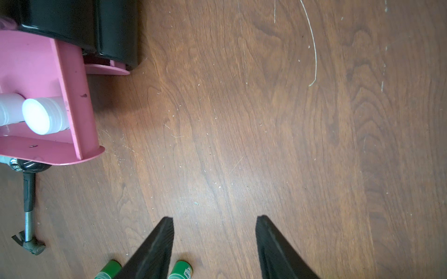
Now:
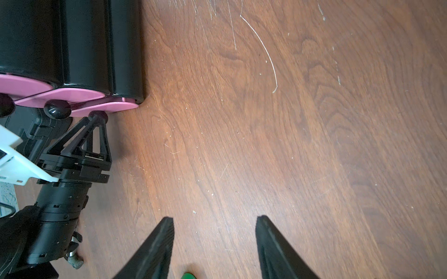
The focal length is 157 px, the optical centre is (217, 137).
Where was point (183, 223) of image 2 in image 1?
[181, 214]
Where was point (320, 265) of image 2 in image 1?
[319, 256]
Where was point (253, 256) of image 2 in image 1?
[255, 247]
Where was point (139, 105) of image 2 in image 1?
[131, 72]
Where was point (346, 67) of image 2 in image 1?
[393, 73]
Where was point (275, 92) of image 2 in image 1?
[312, 86]
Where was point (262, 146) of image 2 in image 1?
[286, 143]
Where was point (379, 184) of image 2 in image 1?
[390, 193]
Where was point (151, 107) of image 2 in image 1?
[149, 74]
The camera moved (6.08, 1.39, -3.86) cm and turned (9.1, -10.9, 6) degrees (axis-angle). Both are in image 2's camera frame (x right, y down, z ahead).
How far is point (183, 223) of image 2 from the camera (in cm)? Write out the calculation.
In image 1: (181, 214)
Lens distortion: small, but non-square pixels can throw off triangulation
Depth by eye ≈ 26.8 cm
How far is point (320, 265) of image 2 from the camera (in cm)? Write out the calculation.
In image 1: (319, 256)
Lens distortion: small, but non-square pixels can throw off triangulation
Depth by eye ≈ 19.1 cm
